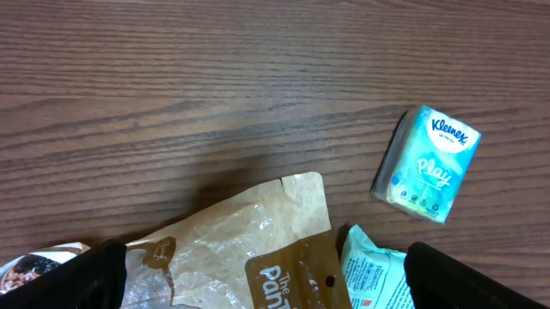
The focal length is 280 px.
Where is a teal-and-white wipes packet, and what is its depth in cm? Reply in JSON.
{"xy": [436, 142], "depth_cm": 19.6}
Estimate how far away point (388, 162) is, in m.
0.21
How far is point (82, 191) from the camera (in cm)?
20.6
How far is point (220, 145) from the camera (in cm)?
21.4
